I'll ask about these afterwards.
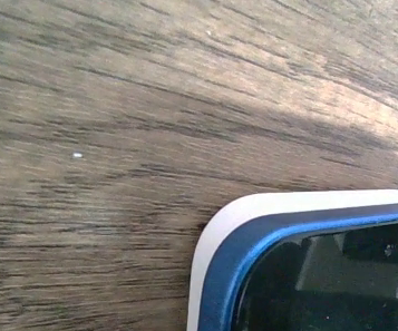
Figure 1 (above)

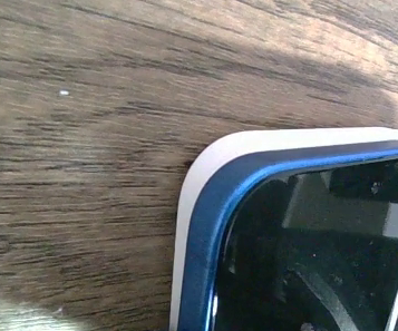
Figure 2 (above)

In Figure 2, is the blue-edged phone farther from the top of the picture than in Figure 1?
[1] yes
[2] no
2
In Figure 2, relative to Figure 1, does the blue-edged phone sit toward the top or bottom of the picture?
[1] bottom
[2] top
2
